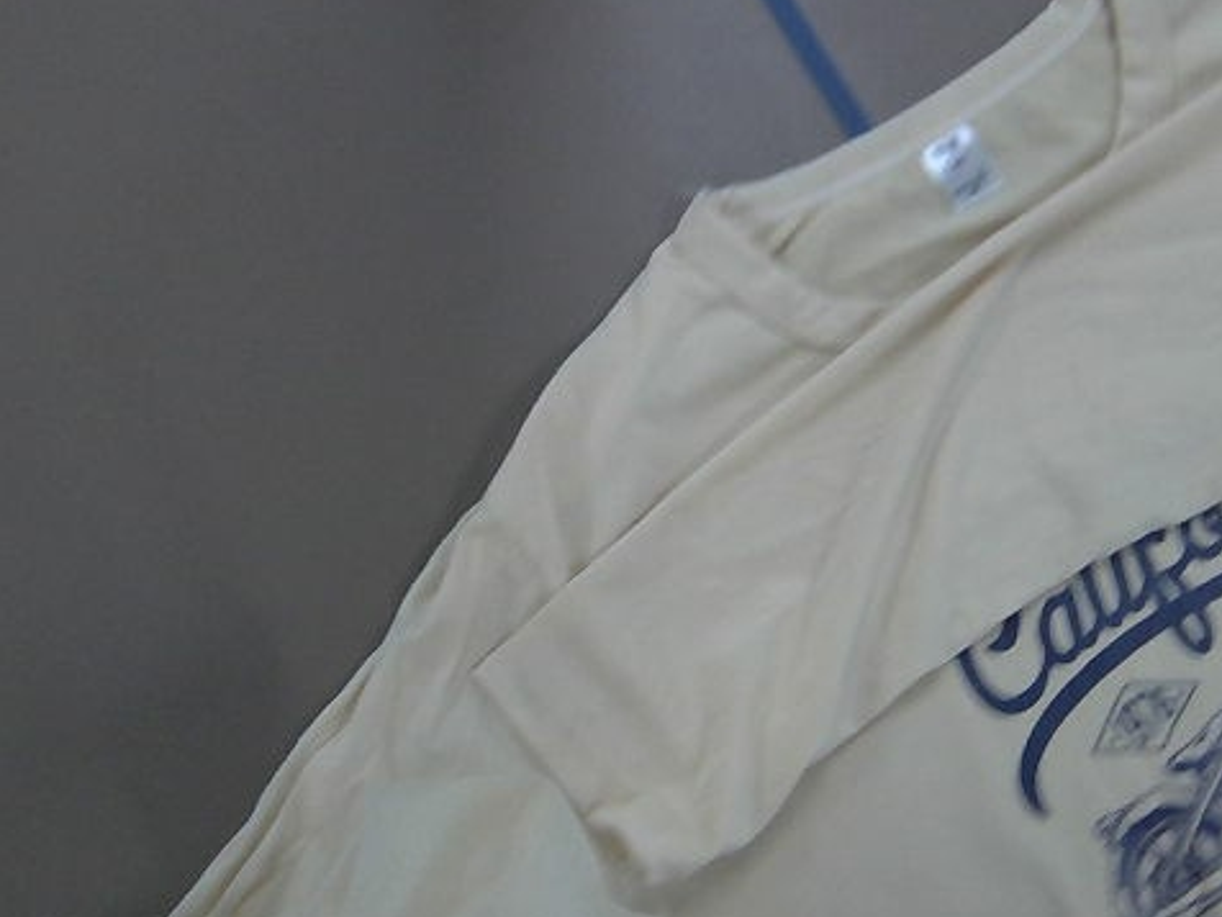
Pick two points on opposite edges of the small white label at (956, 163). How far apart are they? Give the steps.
Actual size ≈ 2.6 cm
Opposite edges: (942, 137), (977, 200)
Apparent size = sqrt((977 - 942)^2 + (200 - 137)^2) = 72 px
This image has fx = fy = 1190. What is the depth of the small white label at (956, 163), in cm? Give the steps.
Depth = focal length * actual size / apparent size = 1190 * 2.6 / 72 = 43.0 cm
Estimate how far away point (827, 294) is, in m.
0.419
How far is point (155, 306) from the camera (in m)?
0.433
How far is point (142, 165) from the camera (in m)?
0.443
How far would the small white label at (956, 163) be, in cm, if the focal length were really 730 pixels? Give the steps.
Depth = focal length * actual size / apparent size = 730 * 2.6 / 72 = 26.4 cm
